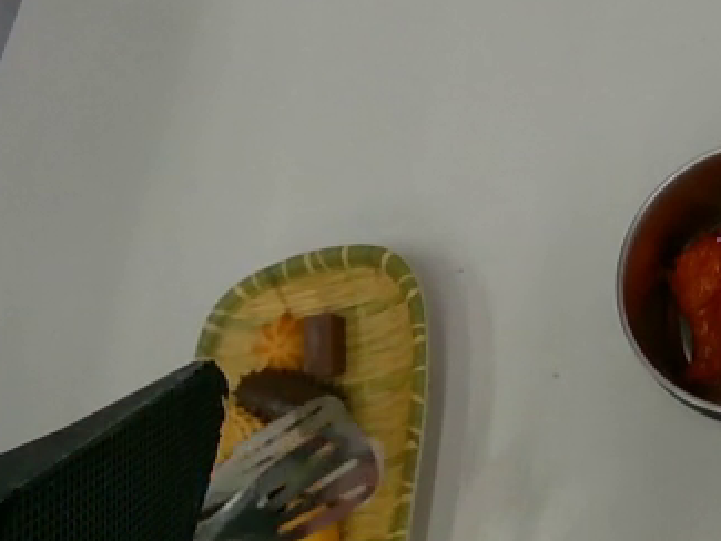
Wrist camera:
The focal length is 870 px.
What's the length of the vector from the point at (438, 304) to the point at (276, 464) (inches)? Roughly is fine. 5 in
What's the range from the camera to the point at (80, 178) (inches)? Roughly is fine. 30 in
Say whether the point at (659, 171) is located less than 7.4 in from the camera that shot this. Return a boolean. False
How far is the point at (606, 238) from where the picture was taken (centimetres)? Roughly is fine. 45 cm
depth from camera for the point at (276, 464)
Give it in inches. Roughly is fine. 16 in
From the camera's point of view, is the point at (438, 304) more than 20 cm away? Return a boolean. True
